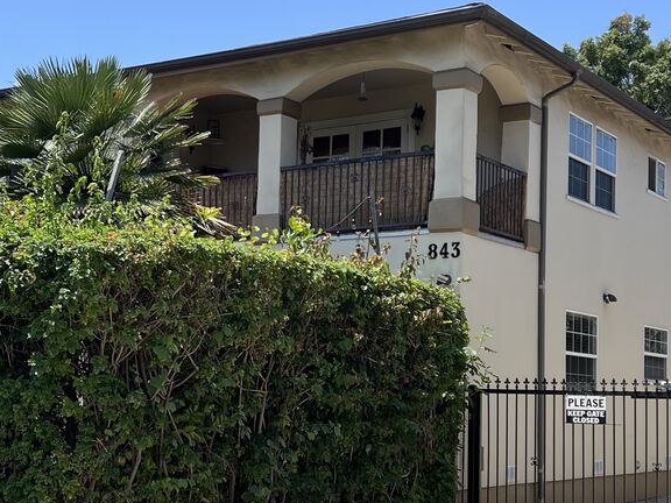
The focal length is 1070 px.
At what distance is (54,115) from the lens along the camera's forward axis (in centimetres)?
1281

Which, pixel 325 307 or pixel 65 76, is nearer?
pixel 325 307

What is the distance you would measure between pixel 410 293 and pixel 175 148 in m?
3.76

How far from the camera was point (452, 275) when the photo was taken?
13.5 m

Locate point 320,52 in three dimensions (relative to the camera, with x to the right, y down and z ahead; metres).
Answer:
(-0.20, -2.74, 14.85)

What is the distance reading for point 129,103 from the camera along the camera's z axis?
1295 centimetres

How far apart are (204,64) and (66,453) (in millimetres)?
8645

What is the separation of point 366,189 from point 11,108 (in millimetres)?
4683

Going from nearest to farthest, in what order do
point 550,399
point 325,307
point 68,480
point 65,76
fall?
point 68,480 → point 325,307 → point 65,76 → point 550,399

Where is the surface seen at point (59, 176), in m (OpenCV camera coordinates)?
(-2.68, -0.73, 10.50)

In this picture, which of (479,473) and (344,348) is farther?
(479,473)

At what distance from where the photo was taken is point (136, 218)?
1064 centimetres

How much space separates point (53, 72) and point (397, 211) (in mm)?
4706

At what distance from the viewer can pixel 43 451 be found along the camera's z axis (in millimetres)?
7998

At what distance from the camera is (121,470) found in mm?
8384

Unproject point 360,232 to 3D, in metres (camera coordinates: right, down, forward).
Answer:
(0.34, -0.26, 14.45)

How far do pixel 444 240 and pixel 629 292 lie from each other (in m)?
5.97

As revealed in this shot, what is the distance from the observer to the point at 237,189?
1617 centimetres

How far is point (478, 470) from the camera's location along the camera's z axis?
1317cm

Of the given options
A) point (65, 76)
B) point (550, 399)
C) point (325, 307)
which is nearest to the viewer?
point (325, 307)

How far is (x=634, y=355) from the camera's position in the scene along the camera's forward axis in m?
18.4

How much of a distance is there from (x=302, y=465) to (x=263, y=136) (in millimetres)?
6306

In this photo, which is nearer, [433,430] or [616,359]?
[433,430]
